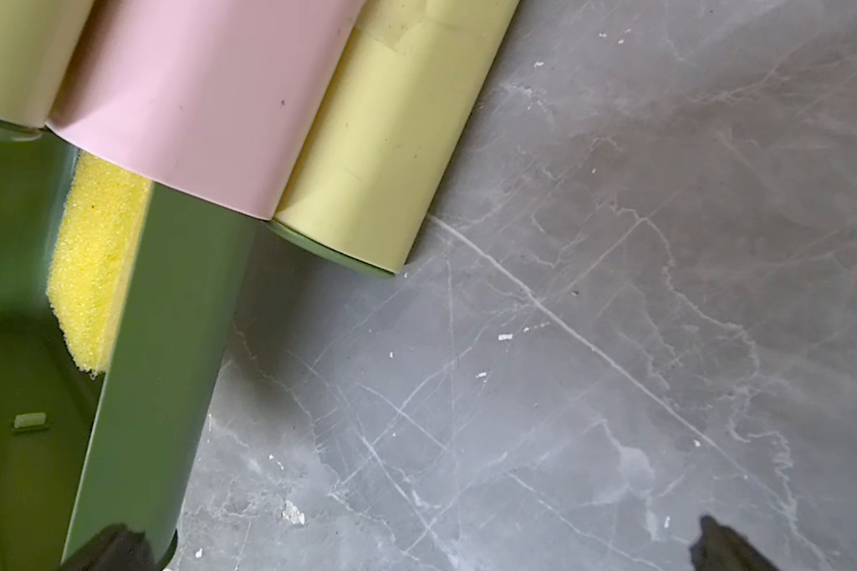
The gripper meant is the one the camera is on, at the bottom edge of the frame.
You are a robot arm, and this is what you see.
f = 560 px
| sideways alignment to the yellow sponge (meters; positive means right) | -0.14 |
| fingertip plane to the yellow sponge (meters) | 0.18 |
